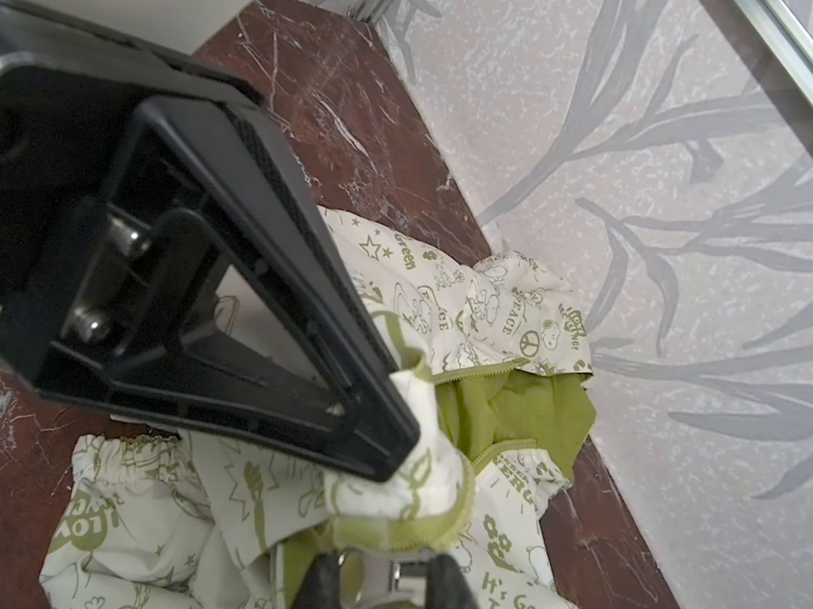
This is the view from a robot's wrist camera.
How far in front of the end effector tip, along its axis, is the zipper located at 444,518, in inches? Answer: 0.8 in forward.
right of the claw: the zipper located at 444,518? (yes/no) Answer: Yes.
